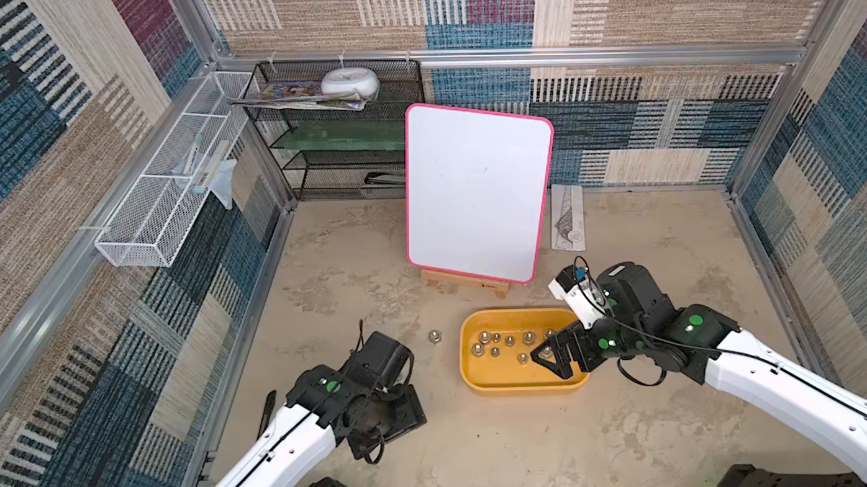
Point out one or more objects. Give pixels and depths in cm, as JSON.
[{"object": "white printed packet", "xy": [567, 198], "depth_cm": 120.4}]
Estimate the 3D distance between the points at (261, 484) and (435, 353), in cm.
50.3
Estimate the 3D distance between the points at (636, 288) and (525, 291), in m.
0.471
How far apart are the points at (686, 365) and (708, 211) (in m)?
0.756
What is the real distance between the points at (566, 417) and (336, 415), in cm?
48.3
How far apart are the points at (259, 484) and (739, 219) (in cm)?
116.6
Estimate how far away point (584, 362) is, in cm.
66.4
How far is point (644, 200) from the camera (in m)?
1.217
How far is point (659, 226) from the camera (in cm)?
115.8
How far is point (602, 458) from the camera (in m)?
0.825
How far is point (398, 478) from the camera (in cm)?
81.0
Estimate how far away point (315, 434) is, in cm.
50.0
